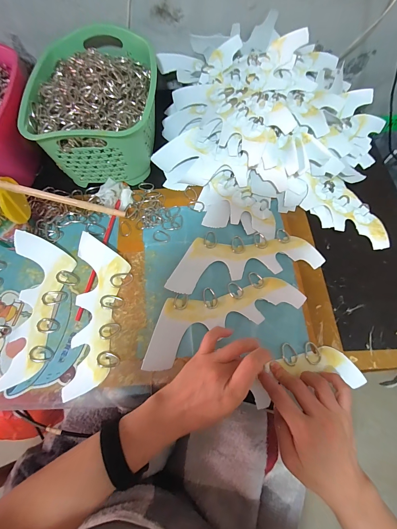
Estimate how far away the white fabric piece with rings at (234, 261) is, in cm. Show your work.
Opposite edges: (164, 286), (321, 254)
Physical size ≈ 24.8 cm
Size in pixels = √((321 − 164)² + (286 − 254)²) = 160 px
Focal length ≈ 260 px
Distance from the camera = focal length × physical size ÷ size in pixels = 260 × 24.8 ÷ 160 = 40.3 cm
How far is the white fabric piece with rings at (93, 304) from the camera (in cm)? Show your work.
Opposite edges: (86, 232), (65, 402)
Physical size ≈ 24.8 cm
Size in pixels = √((86 − 65)² + (402 − 232)²) = 171 px
Distance from the camera = focal length × physical size ÷ size in pixels = 260 × 24.8 ÷ 171 = 37.7 cm
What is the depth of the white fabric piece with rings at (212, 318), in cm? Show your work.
Opposite edges: (141, 368), (302, 294)
Physical size ≈ 25.0 cm
Size in pixels = √((302 − 141)² + (368 − 294)²) = 177 px
Distance from the camera = focal length × physical size ÷ size in pixels = 260 × 25.0 ÷ 177 = 36.7 cm
